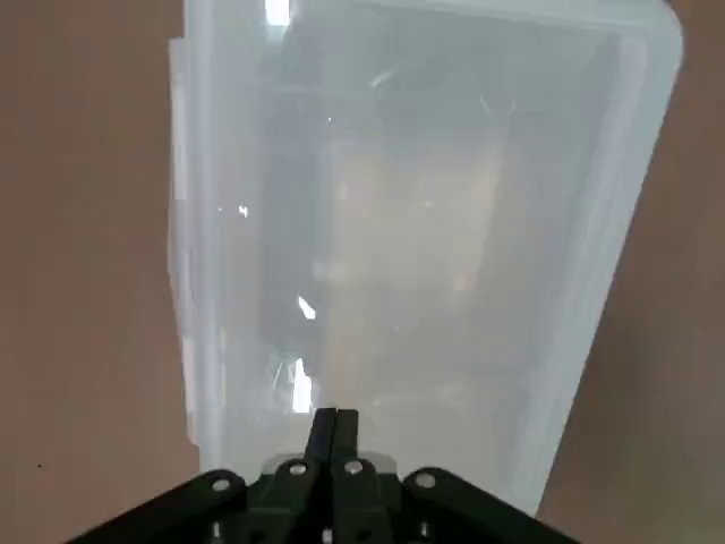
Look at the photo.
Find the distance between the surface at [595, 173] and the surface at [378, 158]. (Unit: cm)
Roughly 13.1 centimeters in a straight line.
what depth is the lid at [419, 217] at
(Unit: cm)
Maybe 25.5 centimeters.
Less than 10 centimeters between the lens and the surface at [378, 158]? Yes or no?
No.
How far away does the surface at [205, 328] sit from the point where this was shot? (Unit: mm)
I'd say 276 millimeters.
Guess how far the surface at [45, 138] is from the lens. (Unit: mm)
The camera is 257 millimeters from the surface at [45, 138].
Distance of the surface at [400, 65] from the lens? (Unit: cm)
Depth: 22.8 centimeters.
